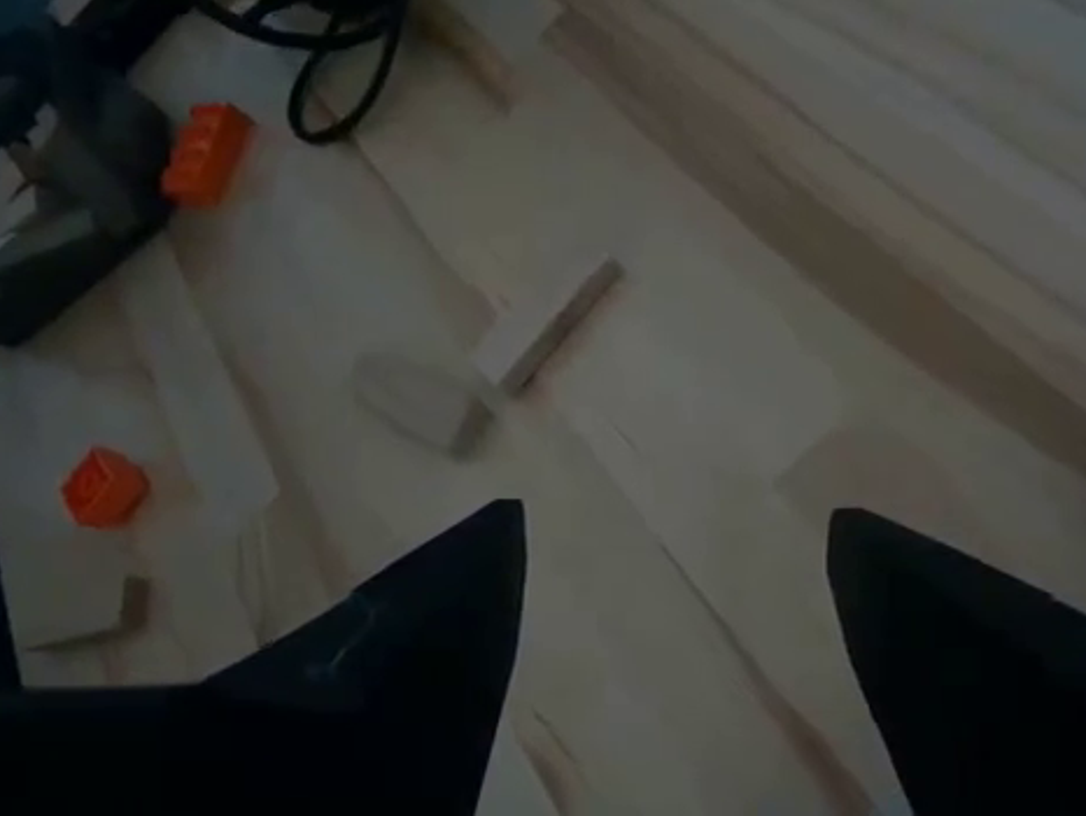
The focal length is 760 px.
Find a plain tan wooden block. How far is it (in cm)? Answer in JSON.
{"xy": [532, 327], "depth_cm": 33.5}
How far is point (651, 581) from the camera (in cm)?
28.9
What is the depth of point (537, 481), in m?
0.322
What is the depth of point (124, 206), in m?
0.480
